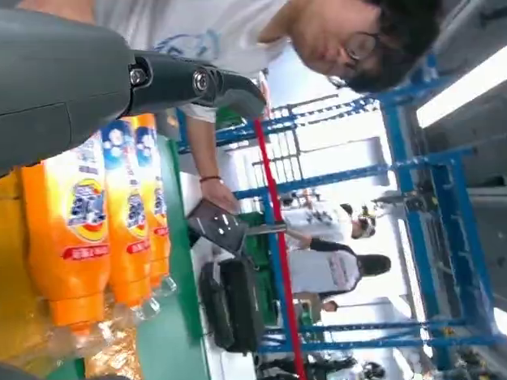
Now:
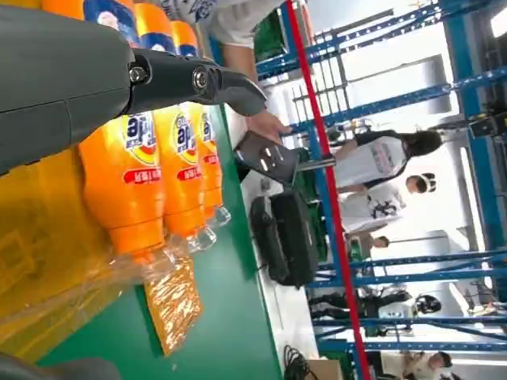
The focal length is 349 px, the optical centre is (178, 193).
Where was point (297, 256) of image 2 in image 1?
[242, 324]
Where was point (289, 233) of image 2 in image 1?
[236, 300]
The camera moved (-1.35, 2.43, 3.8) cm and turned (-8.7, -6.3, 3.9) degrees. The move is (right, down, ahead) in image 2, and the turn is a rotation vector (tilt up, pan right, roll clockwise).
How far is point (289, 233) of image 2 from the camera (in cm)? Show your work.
In image 1: (236, 300)
Lens distortion: small
Corrected for the turn = (236, 300) rotated by (8.7, 6.3, -3.9) degrees = (279, 241)
Shift in x = 279 - 289 = -10 px
Pixels from centre = 279 - 178 = 101 px
Depth = (focal length · move right - pixels from centre · move ahead) / shift = (349 · (-1.35) - 101 · 3.8) / (-10) = (-471.15 - 383.8) / (-10) = -854.95 / (-10) = 85.5 cm
